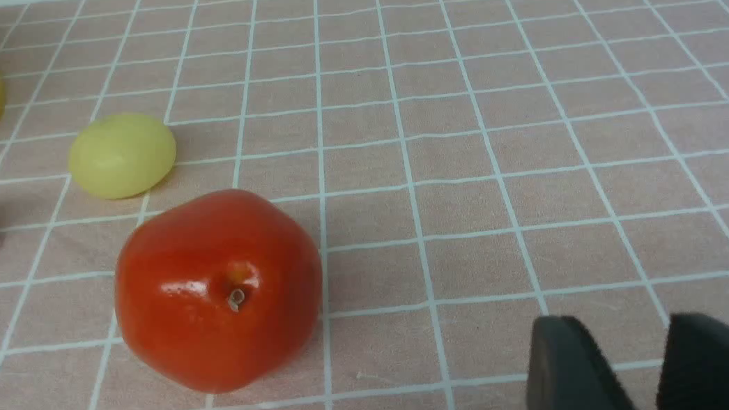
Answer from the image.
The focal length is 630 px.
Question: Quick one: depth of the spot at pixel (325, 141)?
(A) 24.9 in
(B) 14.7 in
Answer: (B) 14.7 in

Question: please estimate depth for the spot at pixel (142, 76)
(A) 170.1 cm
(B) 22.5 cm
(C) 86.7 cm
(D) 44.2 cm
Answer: (D) 44.2 cm

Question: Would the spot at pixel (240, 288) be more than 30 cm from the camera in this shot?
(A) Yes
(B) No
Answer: (B) No

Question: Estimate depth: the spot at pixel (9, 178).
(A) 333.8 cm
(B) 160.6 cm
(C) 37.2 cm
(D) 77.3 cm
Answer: (C) 37.2 cm

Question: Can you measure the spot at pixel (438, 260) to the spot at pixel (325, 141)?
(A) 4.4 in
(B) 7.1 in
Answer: (A) 4.4 in

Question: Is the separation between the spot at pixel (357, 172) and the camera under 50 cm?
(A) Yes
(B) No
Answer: (A) Yes

